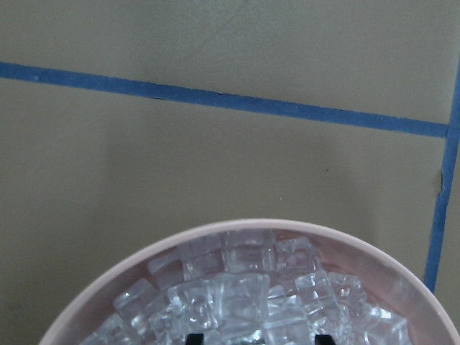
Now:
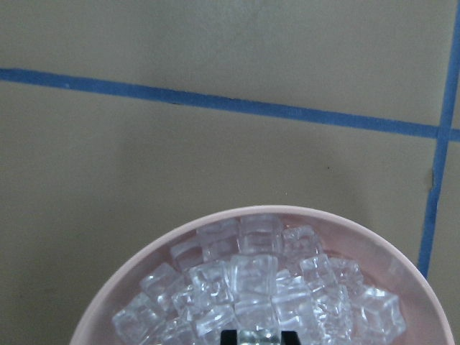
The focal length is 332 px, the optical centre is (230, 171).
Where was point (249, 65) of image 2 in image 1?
[240, 56]
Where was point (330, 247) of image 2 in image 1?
[329, 260]
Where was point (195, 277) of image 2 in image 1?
[175, 297]
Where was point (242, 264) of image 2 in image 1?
[229, 283]
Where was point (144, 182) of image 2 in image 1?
[122, 187]
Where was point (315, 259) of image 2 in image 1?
[312, 276]
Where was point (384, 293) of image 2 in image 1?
[390, 315]
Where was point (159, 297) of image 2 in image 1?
[135, 319]
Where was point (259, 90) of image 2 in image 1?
[251, 84]
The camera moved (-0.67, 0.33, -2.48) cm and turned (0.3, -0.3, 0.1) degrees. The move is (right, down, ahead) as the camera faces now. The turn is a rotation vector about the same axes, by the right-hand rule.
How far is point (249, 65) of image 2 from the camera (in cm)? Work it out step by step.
In image 1: (240, 56)
Lens distortion: small
Without the rotation = (240, 56) rotated by (-0.3, 0.3, -0.1) degrees = (242, 58)
Disparity in x = 242 − 249 = -7 px, too small to triangulate
Depth by eye ≈ 25.0 cm
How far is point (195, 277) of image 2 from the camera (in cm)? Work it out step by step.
In image 1: (175, 297)
Lens distortion: small
Without the rotation = (175, 297) rotated by (-0.3, 0.3, -0.1) degrees = (177, 299)
Disparity in y = 299 − 277 = 22 px
Pixels from centre = 299 − 171 = 128 px
Depth = (focal length × move down − pixels from centre × move ahead) / disparity = (332 × 0.33 − 128 × (-2.48)) / 22 = (109.56 − (-317.44)) / 22 = 427 / 22 = 19.4 cm
